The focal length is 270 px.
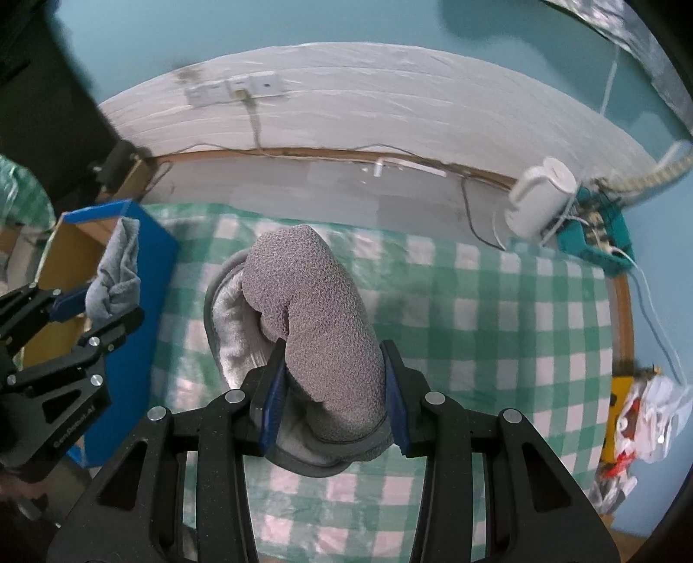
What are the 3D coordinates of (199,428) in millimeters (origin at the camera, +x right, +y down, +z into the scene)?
(-37, 41, 59)

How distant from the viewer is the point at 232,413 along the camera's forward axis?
0.068m

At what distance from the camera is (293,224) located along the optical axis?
1.007ft

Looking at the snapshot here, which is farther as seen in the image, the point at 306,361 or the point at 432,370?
the point at 432,370

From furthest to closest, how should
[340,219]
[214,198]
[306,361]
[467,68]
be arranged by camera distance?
1. [214,198]
2. [340,219]
3. [467,68]
4. [306,361]

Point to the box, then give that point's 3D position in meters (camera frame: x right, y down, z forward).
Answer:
(151, 268), at (-0.231, -0.015, 0.279)

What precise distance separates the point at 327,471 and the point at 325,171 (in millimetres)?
851

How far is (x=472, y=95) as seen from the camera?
0.504 metres

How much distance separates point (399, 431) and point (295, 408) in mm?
49

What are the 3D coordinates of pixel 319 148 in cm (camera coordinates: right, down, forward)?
(-5.4, -44.5, 82.4)

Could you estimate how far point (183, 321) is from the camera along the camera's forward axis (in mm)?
275

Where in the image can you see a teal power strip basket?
[597,234]

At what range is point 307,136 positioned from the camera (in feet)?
2.566

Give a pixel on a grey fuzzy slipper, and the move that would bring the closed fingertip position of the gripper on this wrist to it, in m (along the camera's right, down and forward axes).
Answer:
(311, 312), offset (-0.010, -0.025, -0.033)

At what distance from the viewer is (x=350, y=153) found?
0.816 metres

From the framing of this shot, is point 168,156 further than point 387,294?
Yes

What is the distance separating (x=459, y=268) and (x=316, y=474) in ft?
0.851

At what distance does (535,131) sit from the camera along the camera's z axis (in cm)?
51.7

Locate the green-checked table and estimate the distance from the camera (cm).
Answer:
(498,337), 26.7 cm

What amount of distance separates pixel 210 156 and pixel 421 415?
1117mm

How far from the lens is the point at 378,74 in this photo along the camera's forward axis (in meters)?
0.524
